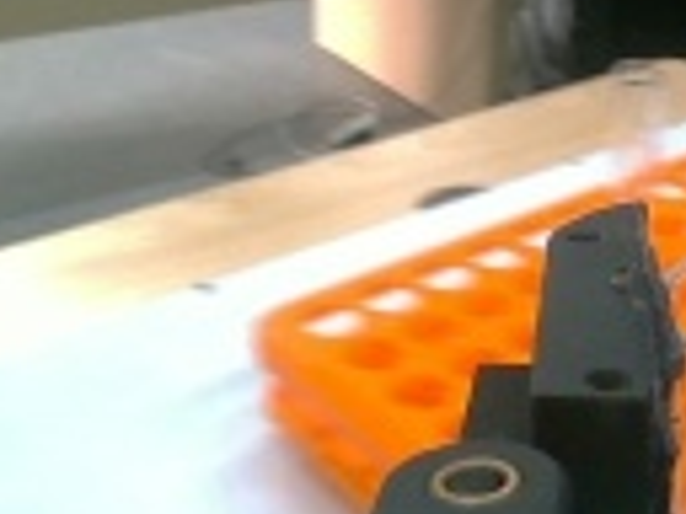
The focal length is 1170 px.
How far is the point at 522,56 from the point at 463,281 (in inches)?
64.98

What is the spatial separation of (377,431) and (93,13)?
143.5cm

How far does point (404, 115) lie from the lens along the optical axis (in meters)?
2.191

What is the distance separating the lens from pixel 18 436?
0.403m

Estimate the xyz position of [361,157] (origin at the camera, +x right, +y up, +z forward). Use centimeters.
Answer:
(1.3, 5.1, 61.8)

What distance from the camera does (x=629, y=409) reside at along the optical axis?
7.9 centimetres

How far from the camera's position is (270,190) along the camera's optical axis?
1.924ft

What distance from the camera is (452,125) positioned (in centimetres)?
64.8

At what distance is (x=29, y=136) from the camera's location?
6.946 ft

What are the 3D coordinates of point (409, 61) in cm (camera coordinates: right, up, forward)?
(13.4, 36.5, 221.8)

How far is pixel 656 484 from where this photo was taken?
8.0 cm

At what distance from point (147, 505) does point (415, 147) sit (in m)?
0.303

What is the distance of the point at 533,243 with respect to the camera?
0.419m

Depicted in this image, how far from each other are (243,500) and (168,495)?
0.023 meters

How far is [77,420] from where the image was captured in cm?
40.9

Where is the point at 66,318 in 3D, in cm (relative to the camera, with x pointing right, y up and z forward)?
(-10.4, -2.5, 49.3)

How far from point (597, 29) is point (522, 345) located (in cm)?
129.3
